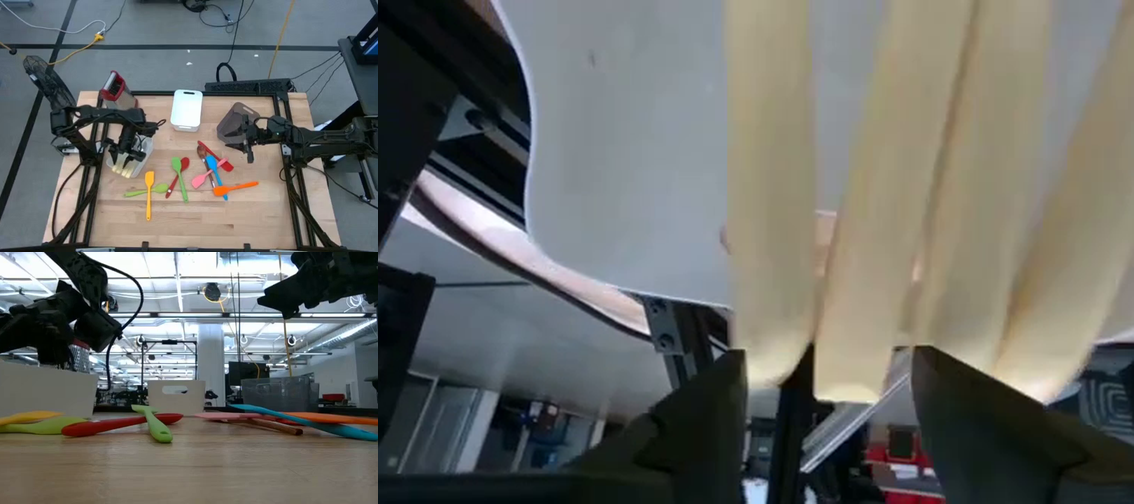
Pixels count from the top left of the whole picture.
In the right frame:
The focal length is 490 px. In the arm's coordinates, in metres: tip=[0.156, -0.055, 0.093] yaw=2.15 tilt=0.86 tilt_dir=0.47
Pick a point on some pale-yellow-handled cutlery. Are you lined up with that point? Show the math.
Pale-yellow-handled cutlery: at (928, 198)
Spot straight below the gripper: (827, 338)
Offset right in the picture ≈ 0.014 m
Offset up in the picture ≈ 0.029 m
Picture right, in the arm's axes = (cos(yaw), sin(yaw)) = (cos(2.15), sin(2.15)) = (-0.547, 0.837)
Picture up, in the arm's axes = (-sin(yaw), cos(yaw)) = (-0.837, -0.547)
Move = offset right * picture right + offset up * picture up = 0.014 * (-0.547, 0.837) + 0.029 * (-0.837, -0.547) = (-0.032, -0.004) m
New position = tip + move = (0.156, -0.055) + (-0.032, -0.004) = (0.124, -0.059) m
Length of the move = sqrt((-0.032)^2 + (-0.004)^2) = 0.032 m
Lined up (within 0.02 m)? 0.032 >= 0.02, so no
